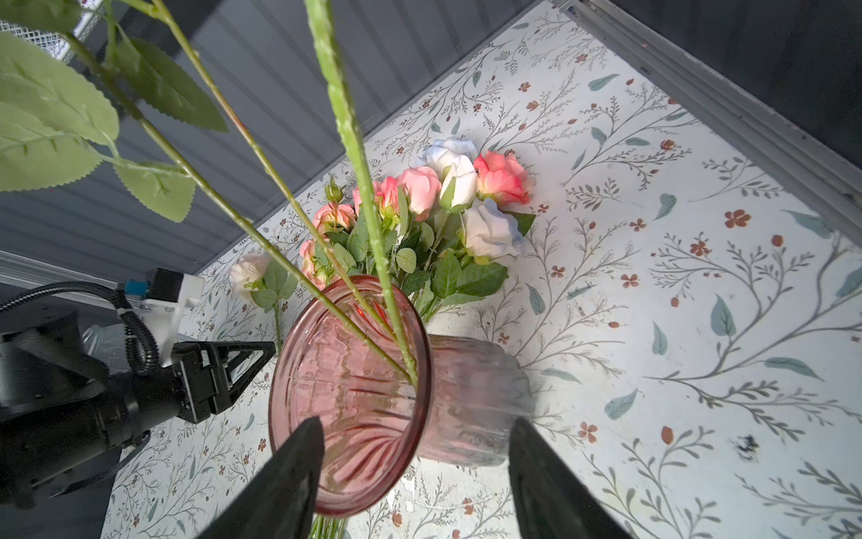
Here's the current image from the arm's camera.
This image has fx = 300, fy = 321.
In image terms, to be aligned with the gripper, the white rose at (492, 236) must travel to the left.
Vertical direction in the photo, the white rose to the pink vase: down.
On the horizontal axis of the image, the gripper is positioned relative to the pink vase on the left.
